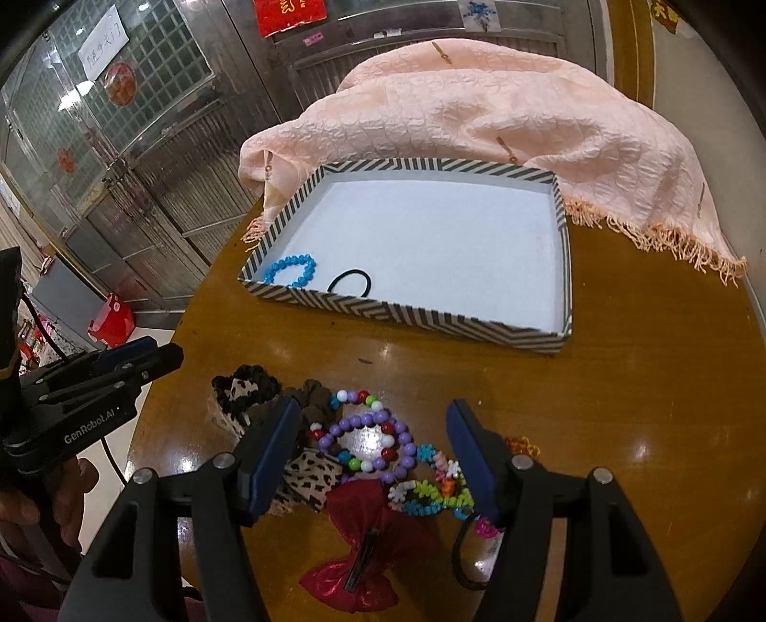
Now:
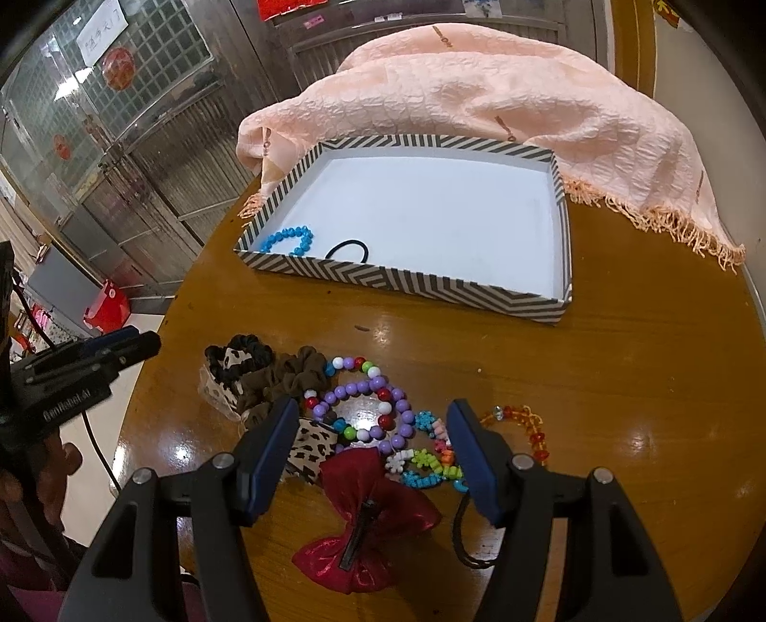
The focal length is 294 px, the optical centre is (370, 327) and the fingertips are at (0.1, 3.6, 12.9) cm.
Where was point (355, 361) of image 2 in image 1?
[359, 394]
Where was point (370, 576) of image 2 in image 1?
[373, 597]
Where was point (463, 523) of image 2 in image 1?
[462, 549]
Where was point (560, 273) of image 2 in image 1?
[560, 305]
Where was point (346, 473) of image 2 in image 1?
[351, 502]
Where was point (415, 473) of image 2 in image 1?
[417, 503]
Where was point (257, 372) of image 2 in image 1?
[264, 404]
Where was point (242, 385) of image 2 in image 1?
[250, 416]
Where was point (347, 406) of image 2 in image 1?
[351, 438]
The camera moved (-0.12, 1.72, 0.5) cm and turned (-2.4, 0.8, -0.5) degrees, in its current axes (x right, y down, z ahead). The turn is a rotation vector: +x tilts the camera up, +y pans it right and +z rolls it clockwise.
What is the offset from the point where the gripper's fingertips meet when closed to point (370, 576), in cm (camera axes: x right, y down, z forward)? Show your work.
Same point in image 1: (373, 597)
Lens distortion: too large to triangulate
Estimated depth ≈ 13.8 cm
Right of the camera ≈ 0.0 cm
Down from the camera ≈ 16.0 cm
From the fingertips = (right, down, depth) - fingertips = (0.0, 16.0, 13.8) - (0.1, 3.6, 12.9) = (-0.1, 12.4, 0.9) cm
Is that point where the fingertips would close? no
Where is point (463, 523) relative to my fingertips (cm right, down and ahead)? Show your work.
Same point in image 1: (462, 549)
Lens distortion: too large to triangulate
Estimated depth ≈ 15.3 cm
Right of the camera ≈ 6.0 cm
Down from the camera ≈ 12.8 cm
From the fingertips = (right, down, depth) - fingertips = (6.0, 12.8, 15.3) - (0.1, 3.6, 12.9) = (5.9, 9.2, 2.4) cm
Is that point where the fingertips would close? no
